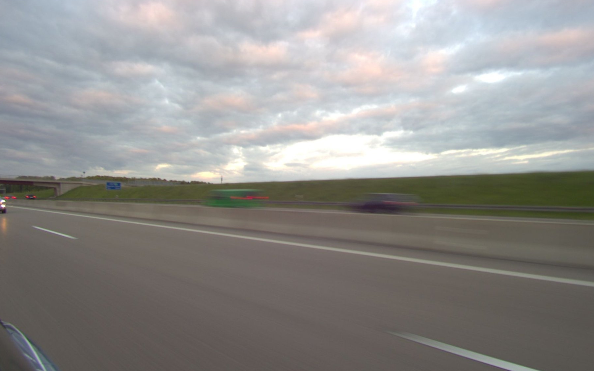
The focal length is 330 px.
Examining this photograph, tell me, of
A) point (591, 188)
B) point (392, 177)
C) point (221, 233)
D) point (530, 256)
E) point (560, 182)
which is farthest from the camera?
point (392, 177)

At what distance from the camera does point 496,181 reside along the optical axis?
2866 centimetres

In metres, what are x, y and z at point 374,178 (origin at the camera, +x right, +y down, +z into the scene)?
(8.87, -0.81, 37.71)

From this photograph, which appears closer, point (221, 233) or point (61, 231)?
point (221, 233)

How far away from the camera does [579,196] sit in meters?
23.7

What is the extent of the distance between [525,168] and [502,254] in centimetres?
2704

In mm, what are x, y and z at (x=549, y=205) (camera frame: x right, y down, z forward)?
(18213, 1398, 23971)

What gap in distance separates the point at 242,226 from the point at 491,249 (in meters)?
8.36

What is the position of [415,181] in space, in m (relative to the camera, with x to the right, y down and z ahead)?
(12.10, -0.38, 33.70)

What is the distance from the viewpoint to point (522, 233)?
6855 mm

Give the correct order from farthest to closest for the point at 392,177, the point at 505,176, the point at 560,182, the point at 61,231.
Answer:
the point at 392,177, the point at 505,176, the point at 560,182, the point at 61,231

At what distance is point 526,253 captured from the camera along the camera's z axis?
263 inches

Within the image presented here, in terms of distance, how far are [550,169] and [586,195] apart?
471 centimetres

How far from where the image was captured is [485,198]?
27358 mm

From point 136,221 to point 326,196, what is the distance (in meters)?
23.5

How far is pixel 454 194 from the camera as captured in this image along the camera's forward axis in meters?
29.4

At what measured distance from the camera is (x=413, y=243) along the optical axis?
817cm

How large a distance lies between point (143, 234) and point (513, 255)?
37.0 ft

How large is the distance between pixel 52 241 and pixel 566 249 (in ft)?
44.8

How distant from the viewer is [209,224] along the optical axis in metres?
14.1

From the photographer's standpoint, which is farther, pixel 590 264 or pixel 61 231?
pixel 61 231

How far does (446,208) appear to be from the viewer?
19.2m

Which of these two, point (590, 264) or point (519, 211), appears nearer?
point (590, 264)
